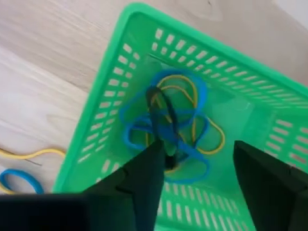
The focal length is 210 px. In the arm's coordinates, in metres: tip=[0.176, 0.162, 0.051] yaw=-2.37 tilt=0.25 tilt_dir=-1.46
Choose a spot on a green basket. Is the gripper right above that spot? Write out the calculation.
Green basket: pixel (234, 115)
Where the gripper would land: (183, 126)
Error right in the picture ≈ 0.044 m
Error up in the picture ≈ 0.006 m
Picture right, in the arm's axes = (cos(yaw), sin(yaw)) = (cos(-2.37), sin(-2.37)) = (-0.717, -0.697)
Picture up, in the arm's axes = (-sin(yaw), cos(yaw)) = (0.697, -0.717)
Move = error right × picture right + error up × picture up = 0.044 × (-0.717, -0.697) + 0.006 × (0.697, -0.717) = (-0.027, -0.035) m
New position = tip + move = (0.176, 0.162) + (-0.027, -0.035) = (0.149, 0.127) m
Length of the move = √((-0.027)² + (-0.035)²) = 0.044 m
Lined up (within 0.02 m)? 0.044 ≥ 0.02, so no
